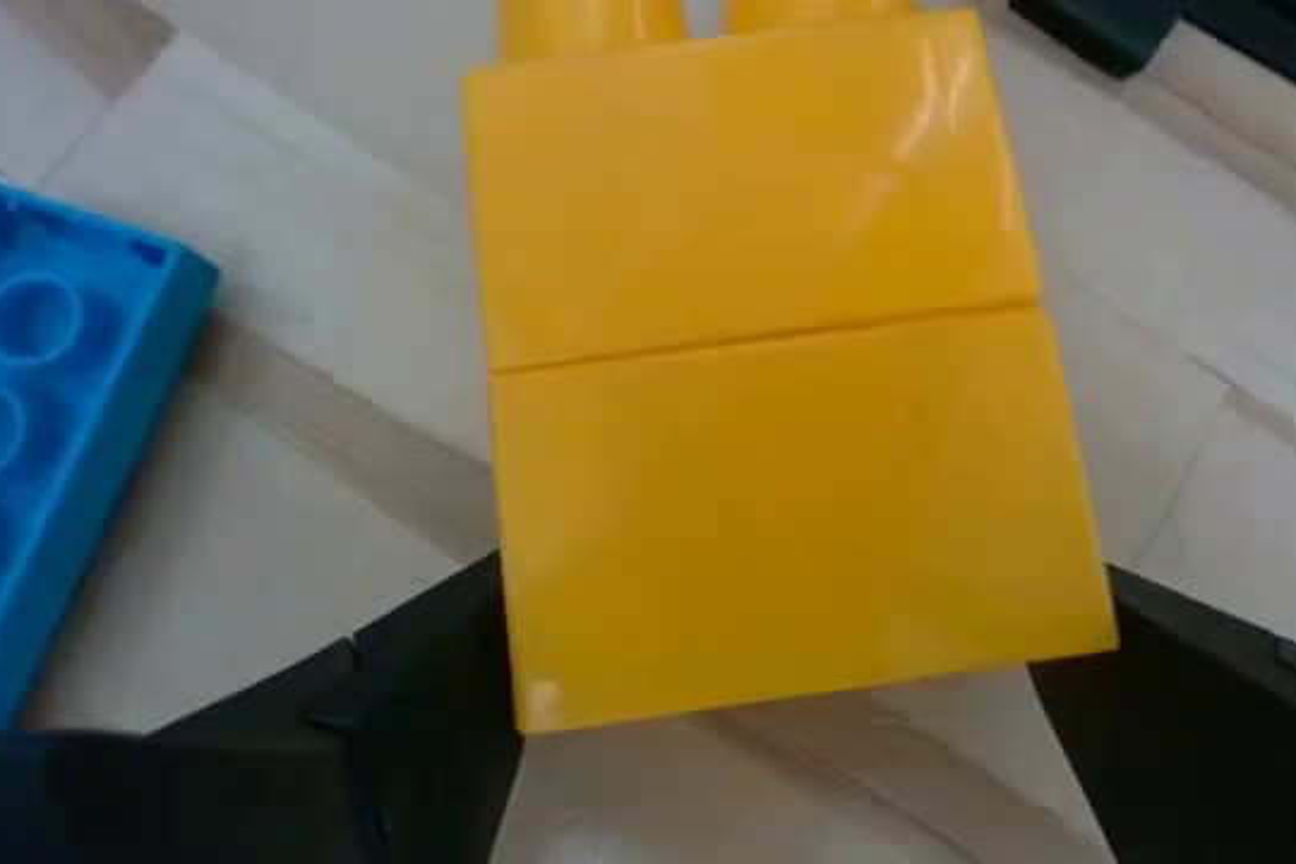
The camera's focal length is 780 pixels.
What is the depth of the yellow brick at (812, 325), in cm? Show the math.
Physical span ~ 6.1 cm
Opposite edges: (490, 371), (1039, 293)
Span in pixels = sqrt((1039 - 490)**2 + (371 - 293)**2) = 555 px
Depth = focal length * physical span / span in pixels = 780 * 6.1 / 555 = 8.6 cm
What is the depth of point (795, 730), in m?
0.109
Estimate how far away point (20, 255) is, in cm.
10.4
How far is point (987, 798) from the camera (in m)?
0.109
